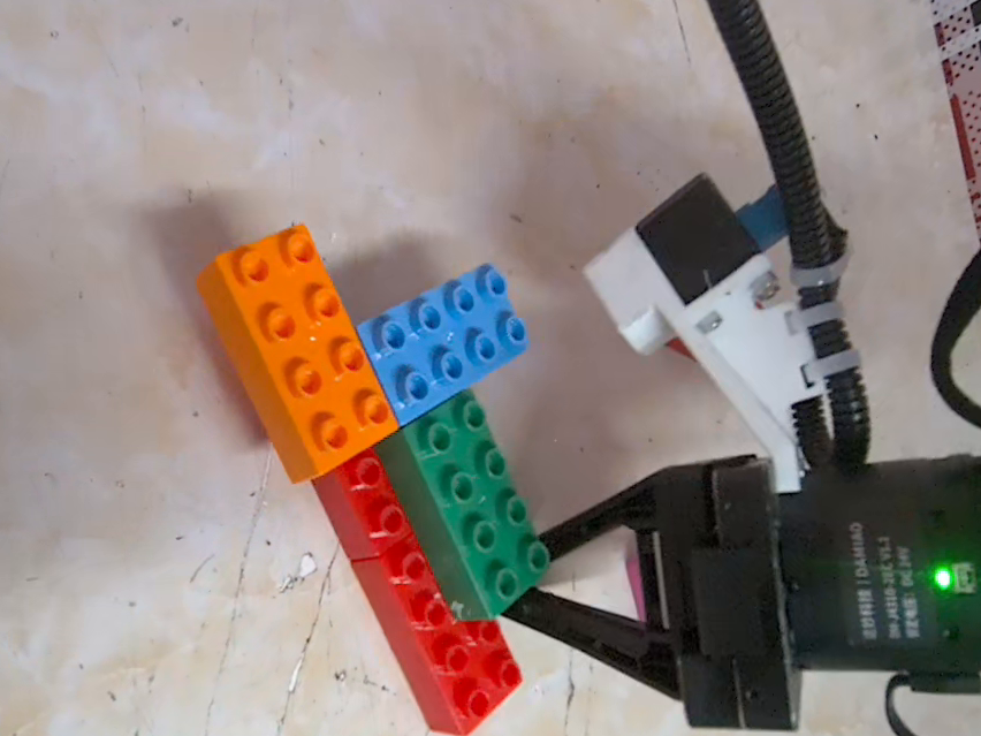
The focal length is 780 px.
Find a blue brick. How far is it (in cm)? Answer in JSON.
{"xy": [443, 338], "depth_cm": 24.8}
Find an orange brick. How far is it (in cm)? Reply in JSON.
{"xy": [267, 285], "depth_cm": 21.6}
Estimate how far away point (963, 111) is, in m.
0.644
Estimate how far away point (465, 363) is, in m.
0.252
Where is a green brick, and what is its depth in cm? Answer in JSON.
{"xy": [443, 462], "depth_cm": 24.1}
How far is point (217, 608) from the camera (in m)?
0.235
